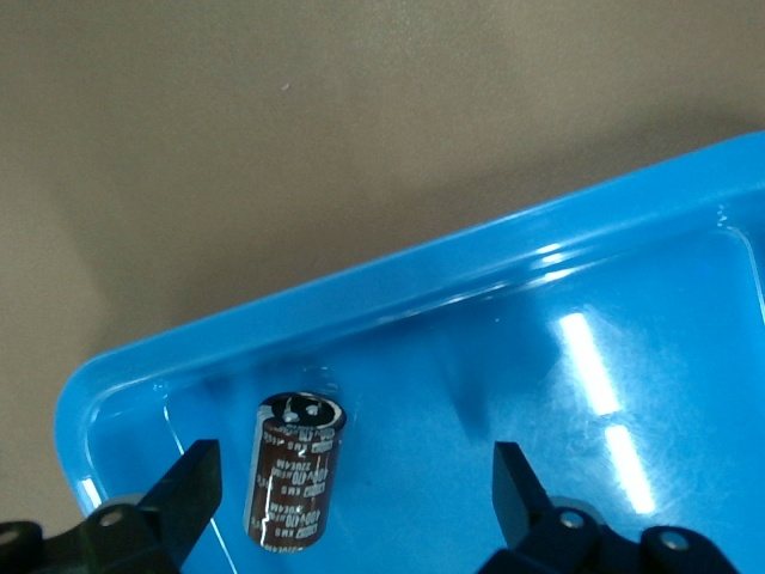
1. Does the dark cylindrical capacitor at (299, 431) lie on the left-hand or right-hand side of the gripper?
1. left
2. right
1
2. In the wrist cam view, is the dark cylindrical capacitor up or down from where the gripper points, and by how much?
Up: 20mm
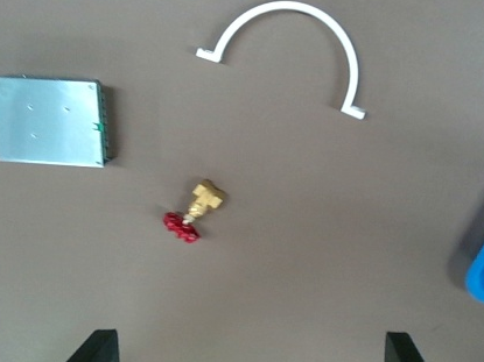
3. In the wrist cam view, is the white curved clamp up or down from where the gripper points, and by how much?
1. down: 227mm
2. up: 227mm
2
